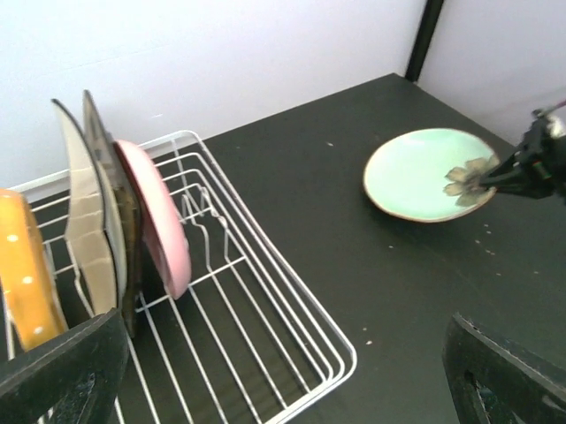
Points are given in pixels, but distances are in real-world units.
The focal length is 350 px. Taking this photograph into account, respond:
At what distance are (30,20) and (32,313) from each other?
1.183 feet

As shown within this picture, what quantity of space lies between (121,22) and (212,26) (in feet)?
0.447

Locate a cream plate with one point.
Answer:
(88, 238)

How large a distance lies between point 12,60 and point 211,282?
38.3cm

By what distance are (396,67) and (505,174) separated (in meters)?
0.494

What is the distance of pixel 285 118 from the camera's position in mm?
728

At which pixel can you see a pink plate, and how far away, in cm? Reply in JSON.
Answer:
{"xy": [159, 221], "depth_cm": 33.1}

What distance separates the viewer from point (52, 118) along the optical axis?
50.8 centimetres

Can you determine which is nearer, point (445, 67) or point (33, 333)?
point (33, 333)

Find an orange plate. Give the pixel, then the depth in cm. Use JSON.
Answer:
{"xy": [26, 274], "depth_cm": 29.2}

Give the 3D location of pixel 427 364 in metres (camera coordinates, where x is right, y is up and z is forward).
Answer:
(0.173, -0.181, 0.415)

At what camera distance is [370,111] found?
0.749 metres

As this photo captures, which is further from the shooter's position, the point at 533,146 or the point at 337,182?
the point at 337,182

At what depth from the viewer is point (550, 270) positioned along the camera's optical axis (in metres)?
0.501

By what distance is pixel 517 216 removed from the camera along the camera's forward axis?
22.24 inches

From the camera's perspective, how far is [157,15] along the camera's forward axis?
1.617 ft

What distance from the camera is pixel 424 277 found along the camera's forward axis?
49.1cm

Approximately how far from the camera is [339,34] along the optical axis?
692 millimetres

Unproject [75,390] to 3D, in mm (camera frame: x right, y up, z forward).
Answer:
(-48, -41, 79)

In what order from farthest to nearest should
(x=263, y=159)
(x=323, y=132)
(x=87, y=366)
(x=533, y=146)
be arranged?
(x=323, y=132), (x=263, y=159), (x=533, y=146), (x=87, y=366)
